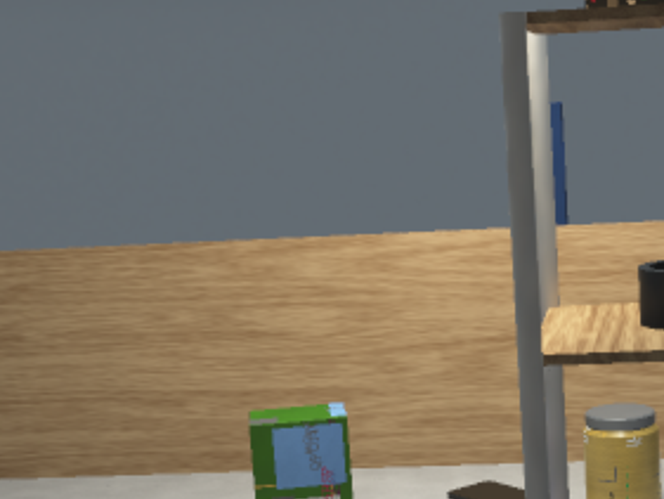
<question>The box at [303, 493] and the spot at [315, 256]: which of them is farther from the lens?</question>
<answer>the spot at [315, 256]</answer>
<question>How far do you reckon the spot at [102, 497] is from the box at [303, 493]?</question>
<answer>approx. 0.47 metres</answer>
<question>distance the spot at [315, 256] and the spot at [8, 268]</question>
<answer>approx. 0.40 metres</answer>
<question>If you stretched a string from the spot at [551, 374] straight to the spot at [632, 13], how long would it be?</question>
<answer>approx. 0.40 metres</answer>
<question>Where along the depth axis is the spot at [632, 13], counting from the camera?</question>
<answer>approx. 1.03 metres</answer>
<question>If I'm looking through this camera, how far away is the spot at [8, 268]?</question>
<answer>approx. 1.88 metres</answer>
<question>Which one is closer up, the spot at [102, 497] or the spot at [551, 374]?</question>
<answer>the spot at [551, 374]</answer>
